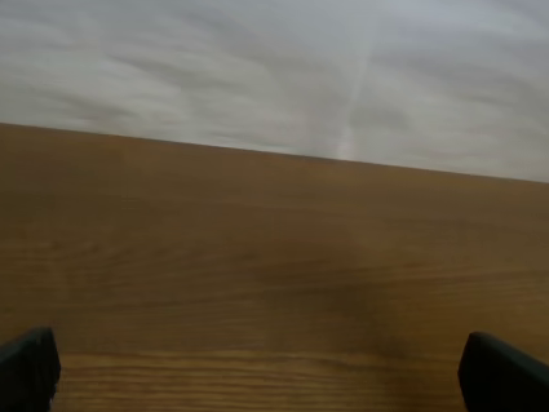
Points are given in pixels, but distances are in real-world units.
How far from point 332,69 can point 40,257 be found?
44.7 cm

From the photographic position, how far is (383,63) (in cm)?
60.9

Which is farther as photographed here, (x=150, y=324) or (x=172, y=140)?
(x=172, y=140)

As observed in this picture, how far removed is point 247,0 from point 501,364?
54.6 cm

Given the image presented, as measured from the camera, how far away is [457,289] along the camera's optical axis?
0.441 meters

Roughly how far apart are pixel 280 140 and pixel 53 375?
0.570 metres

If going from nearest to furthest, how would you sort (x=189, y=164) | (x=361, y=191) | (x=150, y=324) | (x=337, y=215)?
(x=150, y=324), (x=337, y=215), (x=189, y=164), (x=361, y=191)

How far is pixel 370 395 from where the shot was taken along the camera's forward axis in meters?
0.306

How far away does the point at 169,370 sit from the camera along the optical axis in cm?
29.0

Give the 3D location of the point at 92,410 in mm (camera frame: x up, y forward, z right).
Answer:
(-127, 254, -113)

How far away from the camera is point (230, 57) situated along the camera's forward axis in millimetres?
568

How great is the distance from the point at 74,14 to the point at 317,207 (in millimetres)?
389

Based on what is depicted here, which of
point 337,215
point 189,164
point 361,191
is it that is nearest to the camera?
point 337,215

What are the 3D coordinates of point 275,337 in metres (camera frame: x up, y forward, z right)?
(-0.105, 0.335, 0.001)

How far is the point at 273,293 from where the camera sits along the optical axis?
1.239ft

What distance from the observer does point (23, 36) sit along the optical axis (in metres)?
0.510

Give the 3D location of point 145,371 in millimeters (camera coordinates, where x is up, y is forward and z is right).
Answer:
(-114, 285, -89)

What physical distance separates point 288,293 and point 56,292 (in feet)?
0.642

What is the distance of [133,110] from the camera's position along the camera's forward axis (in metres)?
0.583

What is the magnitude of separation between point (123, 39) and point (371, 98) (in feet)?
1.185

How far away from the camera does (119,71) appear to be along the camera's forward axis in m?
0.552

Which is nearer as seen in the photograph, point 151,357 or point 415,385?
point 151,357

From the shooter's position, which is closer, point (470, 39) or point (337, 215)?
point (337, 215)
